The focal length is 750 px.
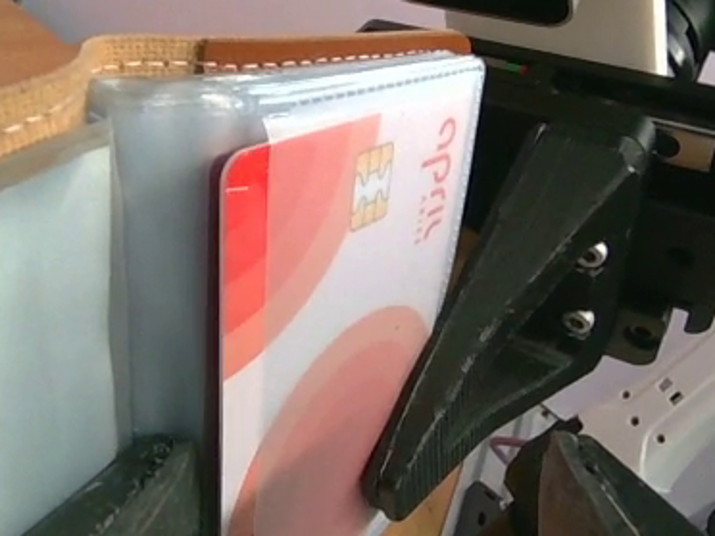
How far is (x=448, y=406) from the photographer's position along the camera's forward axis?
0.435 feet

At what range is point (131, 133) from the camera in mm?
72

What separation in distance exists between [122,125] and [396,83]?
39 millimetres

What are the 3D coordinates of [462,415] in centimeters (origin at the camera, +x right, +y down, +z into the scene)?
(1.9, 2.7, 14.1)

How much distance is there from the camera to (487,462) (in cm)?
70.5

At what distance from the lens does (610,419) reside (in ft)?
1.653

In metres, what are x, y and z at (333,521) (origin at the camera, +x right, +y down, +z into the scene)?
(-0.004, 0.041, 0.126)

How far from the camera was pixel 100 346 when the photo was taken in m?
0.079

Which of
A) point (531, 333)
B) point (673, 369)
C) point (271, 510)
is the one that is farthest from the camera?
point (673, 369)

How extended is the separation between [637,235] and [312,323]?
10.3 centimetres

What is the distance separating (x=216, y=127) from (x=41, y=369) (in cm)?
2.8

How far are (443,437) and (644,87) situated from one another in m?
0.085

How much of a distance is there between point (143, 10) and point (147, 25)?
0.69 inches

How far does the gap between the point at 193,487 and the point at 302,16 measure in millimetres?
751

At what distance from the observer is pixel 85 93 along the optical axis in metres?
0.071

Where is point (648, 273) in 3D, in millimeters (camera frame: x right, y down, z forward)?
(69, 1, 177)

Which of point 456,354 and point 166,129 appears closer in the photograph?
point 166,129

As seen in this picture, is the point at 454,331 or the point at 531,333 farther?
the point at 531,333

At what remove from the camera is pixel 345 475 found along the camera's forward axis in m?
0.125

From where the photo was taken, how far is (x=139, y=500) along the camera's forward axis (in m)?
0.081

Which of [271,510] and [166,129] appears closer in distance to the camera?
[166,129]

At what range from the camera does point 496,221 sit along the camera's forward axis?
14.3 cm

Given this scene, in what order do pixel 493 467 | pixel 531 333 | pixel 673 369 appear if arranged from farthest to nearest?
pixel 493 467 → pixel 673 369 → pixel 531 333
